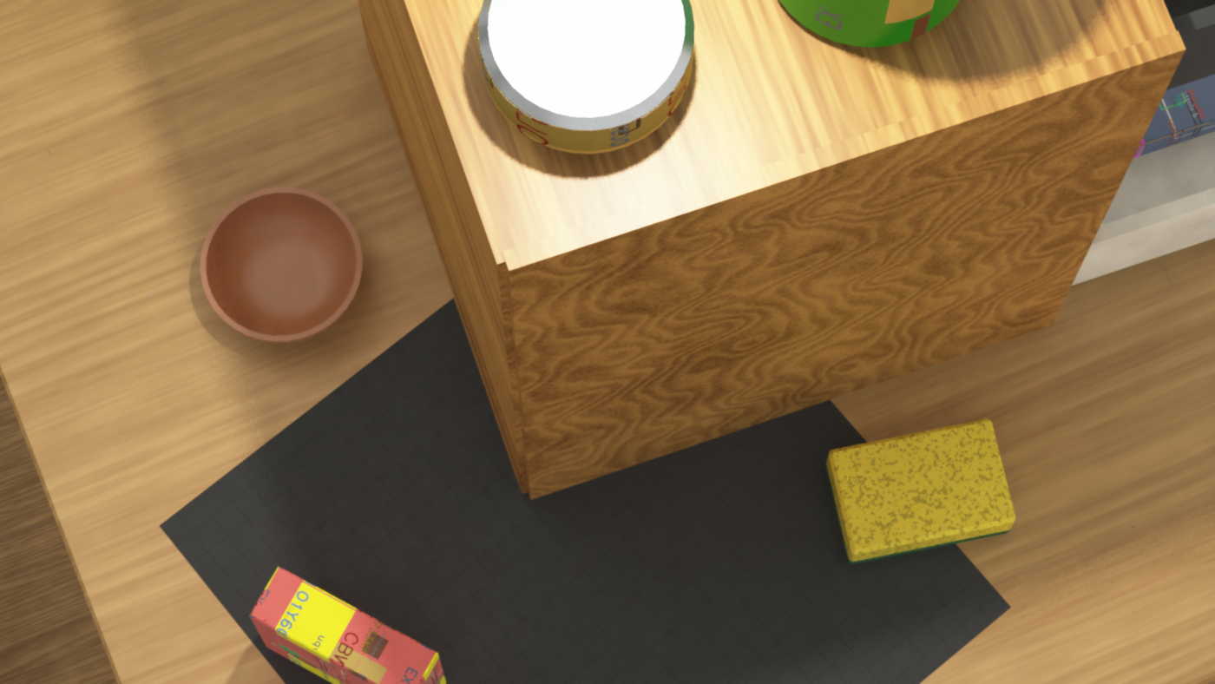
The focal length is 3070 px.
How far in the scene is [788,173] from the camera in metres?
1.22

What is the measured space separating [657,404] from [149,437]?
28.2cm

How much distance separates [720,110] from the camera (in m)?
1.23

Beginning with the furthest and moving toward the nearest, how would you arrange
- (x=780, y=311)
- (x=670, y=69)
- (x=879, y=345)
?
(x=879, y=345) > (x=780, y=311) > (x=670, y=69)

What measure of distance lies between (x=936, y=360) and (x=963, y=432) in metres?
0.05

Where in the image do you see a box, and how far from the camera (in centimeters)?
(338,637), 147.1 centimeters

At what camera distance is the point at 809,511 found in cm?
157.3

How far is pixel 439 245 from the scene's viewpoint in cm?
157.5

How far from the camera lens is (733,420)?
1562 millimetres

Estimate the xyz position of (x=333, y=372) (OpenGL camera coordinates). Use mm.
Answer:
(-142, -16, -1594)

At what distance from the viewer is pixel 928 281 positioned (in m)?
1.44

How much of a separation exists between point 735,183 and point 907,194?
107mm

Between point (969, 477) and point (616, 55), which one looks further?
point (969, 477)

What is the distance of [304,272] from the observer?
1.61m

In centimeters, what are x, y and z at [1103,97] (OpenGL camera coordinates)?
(20.4, 10.0, -125.9)

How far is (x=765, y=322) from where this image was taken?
1407 millimetres

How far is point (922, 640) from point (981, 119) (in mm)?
404

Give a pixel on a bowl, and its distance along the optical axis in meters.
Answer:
[281,265], 1.607 meters

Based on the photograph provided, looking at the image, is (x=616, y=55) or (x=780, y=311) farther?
(x=780, y=311)
